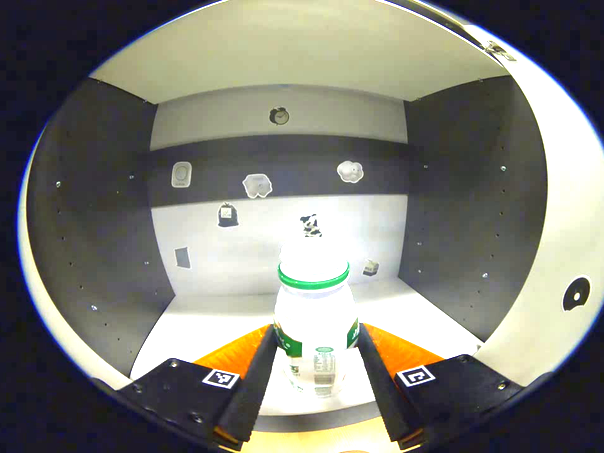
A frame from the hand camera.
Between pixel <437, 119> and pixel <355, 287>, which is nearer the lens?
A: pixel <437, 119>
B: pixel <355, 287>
A
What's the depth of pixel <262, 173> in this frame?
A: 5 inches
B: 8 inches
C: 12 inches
C
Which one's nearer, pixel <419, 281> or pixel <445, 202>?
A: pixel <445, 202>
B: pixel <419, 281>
A
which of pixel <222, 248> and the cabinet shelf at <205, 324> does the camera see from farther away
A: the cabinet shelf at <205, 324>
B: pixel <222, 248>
B
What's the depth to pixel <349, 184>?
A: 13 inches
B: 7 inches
A
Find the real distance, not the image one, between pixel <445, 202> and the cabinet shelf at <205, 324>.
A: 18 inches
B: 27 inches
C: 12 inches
A
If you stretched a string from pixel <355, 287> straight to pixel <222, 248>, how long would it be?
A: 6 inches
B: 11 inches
B
